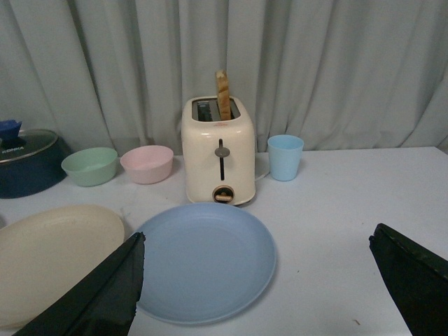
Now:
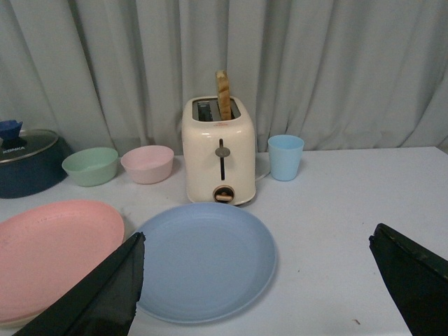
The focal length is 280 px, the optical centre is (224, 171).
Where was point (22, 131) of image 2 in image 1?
[21, 131]
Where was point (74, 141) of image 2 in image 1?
[73, 140]
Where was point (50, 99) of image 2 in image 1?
[49, 98]
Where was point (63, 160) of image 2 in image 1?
[62, 160]
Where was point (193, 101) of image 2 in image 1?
[193, 101]
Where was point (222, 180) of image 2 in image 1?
[222, 180]
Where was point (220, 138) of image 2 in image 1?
[220, 138]
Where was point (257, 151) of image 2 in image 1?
[257, 151]
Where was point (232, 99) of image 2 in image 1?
[232, 99]
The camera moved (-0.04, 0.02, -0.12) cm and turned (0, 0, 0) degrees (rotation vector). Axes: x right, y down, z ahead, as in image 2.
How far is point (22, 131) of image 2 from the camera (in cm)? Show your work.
In image 1: (21, 131)
Lens distortion: small
Without the rotation = (21, 131) rotated by (0, 0, 0) degrees = (21, 131)
Parallax in x = 21 - 22 = -1 px, too small to triangulate
Depth by eye ≈ 66.8 cm
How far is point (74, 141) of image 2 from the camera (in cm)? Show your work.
In image 1: (73, 140)
Lens distortion: small
Without the rotation = (73, 140) rotated by (0, 0, 0) degrees = (73, 140)
Parallax in x = 73 - 74 = -1 px, too small to triangulate
Depth by eye ≈ 69.2 cm
